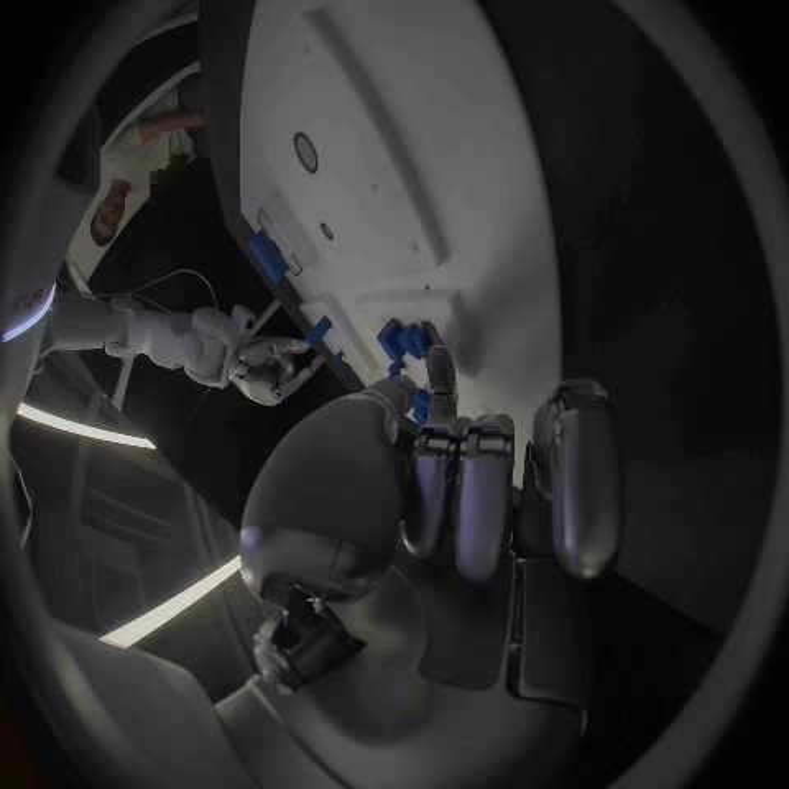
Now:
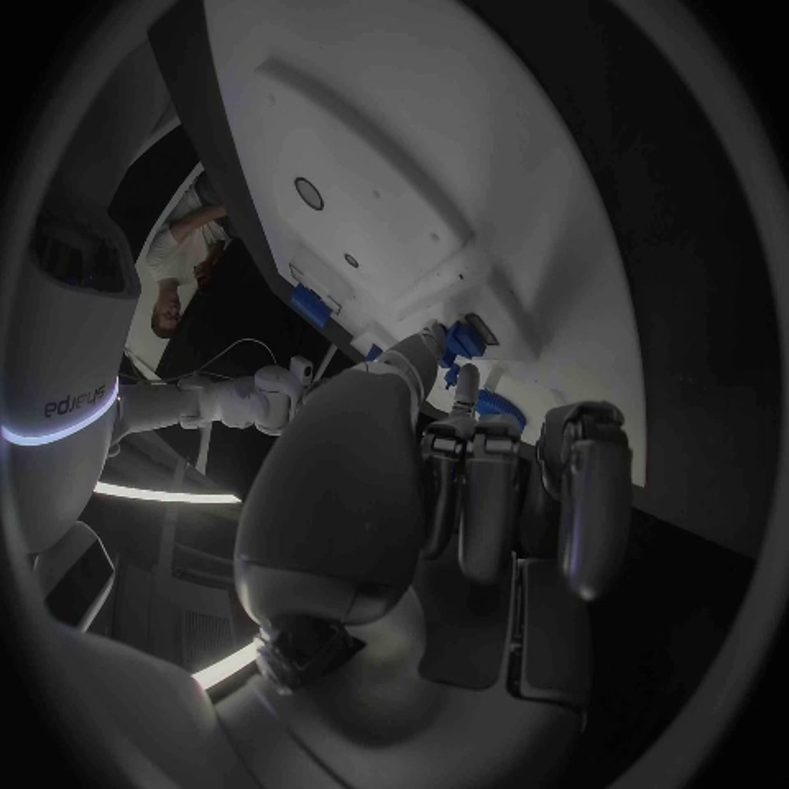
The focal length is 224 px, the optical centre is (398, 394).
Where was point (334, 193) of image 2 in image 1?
[332, 167]
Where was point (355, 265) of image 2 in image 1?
[330, 237]
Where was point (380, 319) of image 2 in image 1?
[336, 294]
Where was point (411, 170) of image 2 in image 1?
[414, 182]
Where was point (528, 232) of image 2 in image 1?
[496, 277]
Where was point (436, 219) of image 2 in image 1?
[422, 234]
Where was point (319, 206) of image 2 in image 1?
[312, 168]
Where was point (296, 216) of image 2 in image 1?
[283, 167]
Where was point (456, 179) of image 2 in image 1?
[450, 209]
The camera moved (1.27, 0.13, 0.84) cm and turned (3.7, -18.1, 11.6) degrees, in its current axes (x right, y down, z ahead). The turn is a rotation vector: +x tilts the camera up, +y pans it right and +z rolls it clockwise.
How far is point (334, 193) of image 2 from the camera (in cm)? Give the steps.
In image 1: (332, 167)
Lens distortion: too large to triangulate
Estimated depth ≈ 9.9 cm
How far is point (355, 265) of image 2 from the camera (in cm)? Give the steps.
In image 1: (330, 237)
Lens distortion: too large to triangulate
Estimated depth ≈ 15.6 cm
